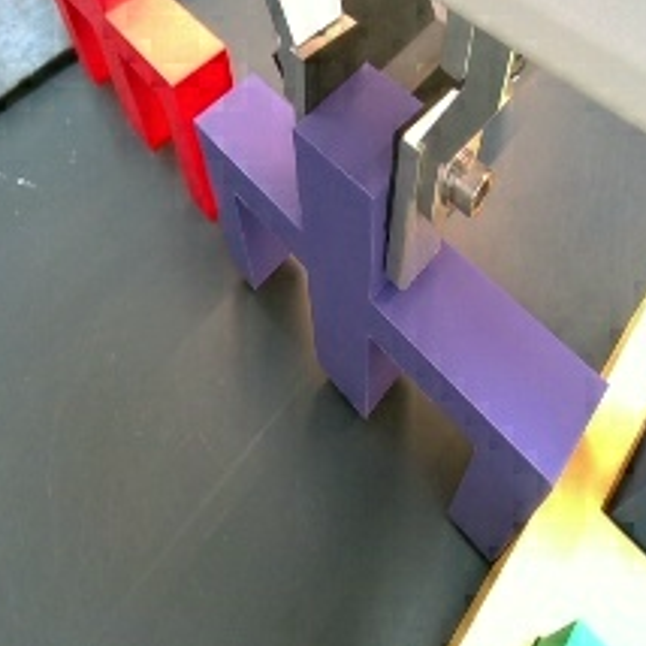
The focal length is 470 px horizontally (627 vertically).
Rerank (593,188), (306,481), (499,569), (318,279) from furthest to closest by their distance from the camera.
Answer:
(593,188) → (306,481) → (318,279) → (499,569)

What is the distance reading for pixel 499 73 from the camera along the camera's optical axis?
0.093 m

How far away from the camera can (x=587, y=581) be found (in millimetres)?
126

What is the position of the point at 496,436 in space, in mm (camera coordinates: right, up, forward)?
(50, -24, 135)

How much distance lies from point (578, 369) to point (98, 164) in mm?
273

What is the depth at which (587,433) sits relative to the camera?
0.469 ft

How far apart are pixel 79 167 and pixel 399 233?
9.27 inches

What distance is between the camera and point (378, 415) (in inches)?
8.20

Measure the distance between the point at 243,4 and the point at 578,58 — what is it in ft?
1.119

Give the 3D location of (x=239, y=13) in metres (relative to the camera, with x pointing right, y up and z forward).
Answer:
(-0.061, 0.172, 0.346)

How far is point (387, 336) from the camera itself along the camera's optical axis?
15.7 centimetres

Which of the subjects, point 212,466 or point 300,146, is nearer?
point 300,146

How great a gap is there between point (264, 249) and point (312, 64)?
0.105m

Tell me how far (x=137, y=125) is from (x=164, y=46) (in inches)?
3.02

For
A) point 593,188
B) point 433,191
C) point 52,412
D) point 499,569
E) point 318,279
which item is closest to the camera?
point 433,191

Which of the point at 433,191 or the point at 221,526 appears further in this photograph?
the point at 221,526

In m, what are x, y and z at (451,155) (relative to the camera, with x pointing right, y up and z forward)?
(0.030, 0.030, 0.111)

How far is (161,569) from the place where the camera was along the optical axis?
0.188 m

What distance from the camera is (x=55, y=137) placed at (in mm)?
301

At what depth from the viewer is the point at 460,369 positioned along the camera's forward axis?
0.142 m

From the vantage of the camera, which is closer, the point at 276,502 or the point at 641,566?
the point at 641,566

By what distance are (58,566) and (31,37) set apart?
26.6 cm

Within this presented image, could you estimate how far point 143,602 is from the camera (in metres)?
0.183
